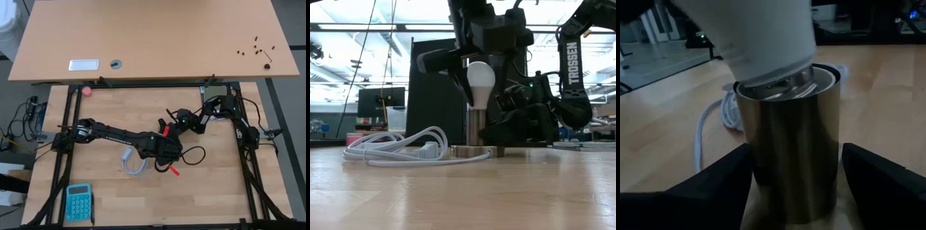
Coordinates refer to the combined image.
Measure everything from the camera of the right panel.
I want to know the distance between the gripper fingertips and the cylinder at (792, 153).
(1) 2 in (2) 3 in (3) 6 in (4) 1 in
(4) 1 in
